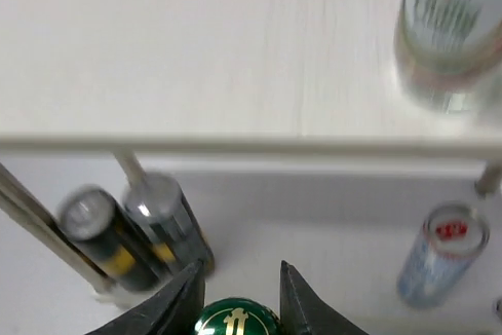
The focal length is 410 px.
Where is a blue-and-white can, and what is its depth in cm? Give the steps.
Pixel: (454, 235)
Edges: (417, 237), (463, 273)
Size in pixels = sqrt((463 - 417)^2 + (273 - 237)^2) = 58 px
Physical size ≈ 5.0 cm
Distance = focal length * physical size / size in pixels = 410 * 5.0 / 58 = 35.3 cm
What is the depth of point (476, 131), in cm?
19.4
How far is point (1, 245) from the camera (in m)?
0.609
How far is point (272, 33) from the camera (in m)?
0.247
